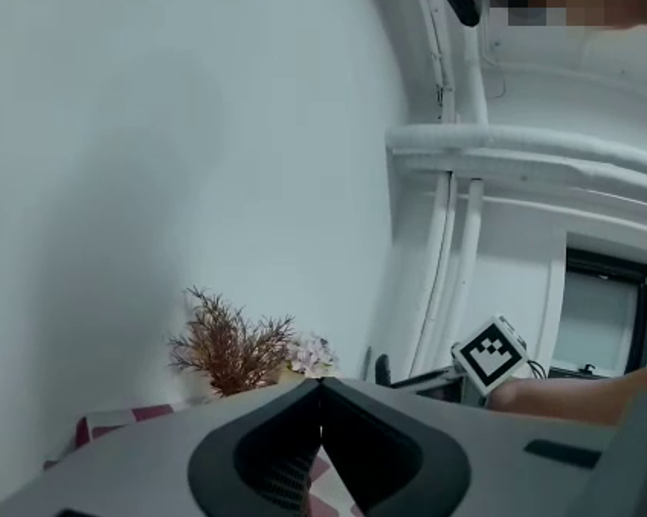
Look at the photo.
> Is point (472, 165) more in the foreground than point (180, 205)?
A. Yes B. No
B.
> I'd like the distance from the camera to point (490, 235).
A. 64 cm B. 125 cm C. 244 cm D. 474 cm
B.
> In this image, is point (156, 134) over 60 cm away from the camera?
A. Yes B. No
B.
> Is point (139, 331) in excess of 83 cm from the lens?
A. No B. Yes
A.
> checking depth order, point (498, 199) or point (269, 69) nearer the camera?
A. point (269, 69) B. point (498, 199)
A.
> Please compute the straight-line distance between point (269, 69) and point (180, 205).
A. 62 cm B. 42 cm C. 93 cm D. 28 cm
B.
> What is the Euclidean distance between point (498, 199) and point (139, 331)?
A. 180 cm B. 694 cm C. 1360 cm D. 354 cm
A.
